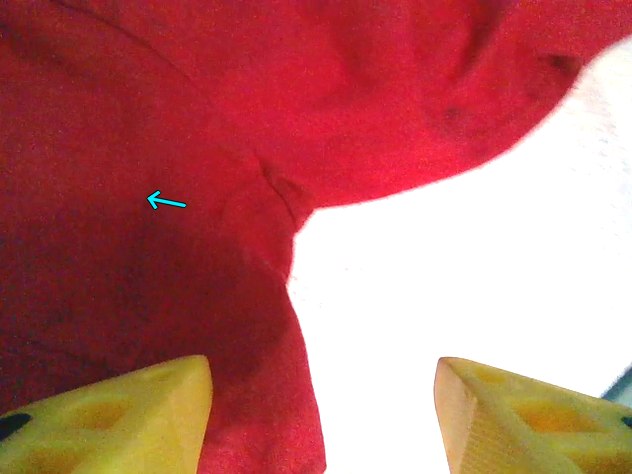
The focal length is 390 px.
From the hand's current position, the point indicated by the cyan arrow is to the left.
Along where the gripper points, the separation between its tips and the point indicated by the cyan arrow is 3.6 cm.
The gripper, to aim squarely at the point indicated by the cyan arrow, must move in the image up.
